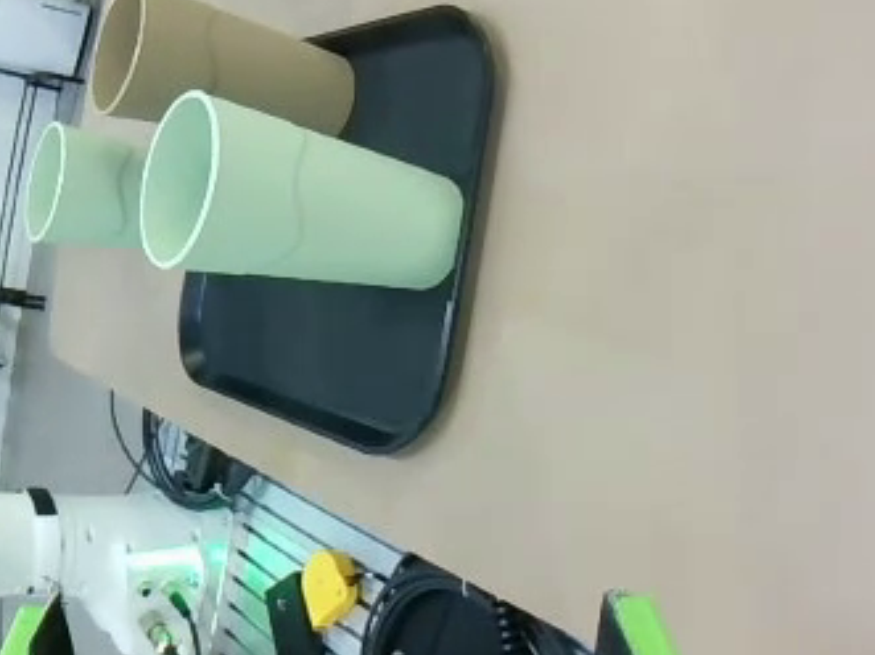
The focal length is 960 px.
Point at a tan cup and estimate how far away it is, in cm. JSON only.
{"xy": [167, 43], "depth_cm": 53.1}
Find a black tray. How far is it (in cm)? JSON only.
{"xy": [350, 360], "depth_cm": 59.3}
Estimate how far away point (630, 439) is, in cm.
40.8
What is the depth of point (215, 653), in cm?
98.4
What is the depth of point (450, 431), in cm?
51.2
